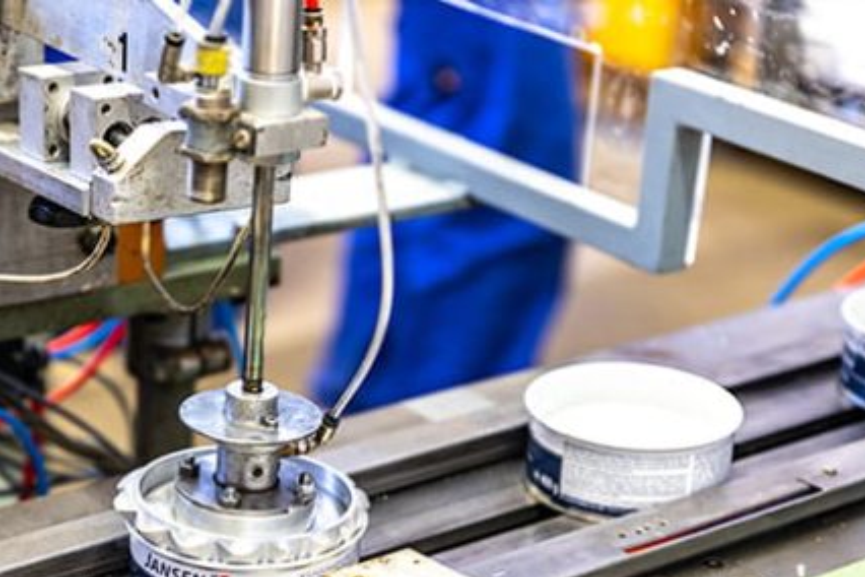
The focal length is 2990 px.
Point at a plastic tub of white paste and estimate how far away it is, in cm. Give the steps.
Location: (626, 437)
Edge pixels: (526, 447), (740, 427)
Span in the image = √((740 - 526)² + (447 - 427)²) = 215 px
Real span ≈ 14.3 cm
Depth = focal length · real span / span in the image = 2990 · 14.3 / 215 = 198.9 cm
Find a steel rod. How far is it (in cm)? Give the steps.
Location: (258, 277)
Edge pixels: (252, 393), (264, 165)
Span in the image = √((264 - 252)² + (393 - 165)²) = 228 px
Real span ≈ 13.4 cm
Depth = focal length · real span / span in the image = 2990 · 13.4 / 228 = 175.7 cm
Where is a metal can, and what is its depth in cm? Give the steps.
Location: (232, 549)
Edge pixels: (132, 565), (366, 529)
Span in the image = √((366 - 132)² + (565 - 529)²) = 237 px
Real span ≈ 14.2 cm
Depth = focal length · real span / span in the image = 2990 · 14.2 / 237 = 179.1 cm
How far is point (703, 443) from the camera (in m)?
1.953
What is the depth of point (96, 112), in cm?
183.6
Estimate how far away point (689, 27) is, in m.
2.175
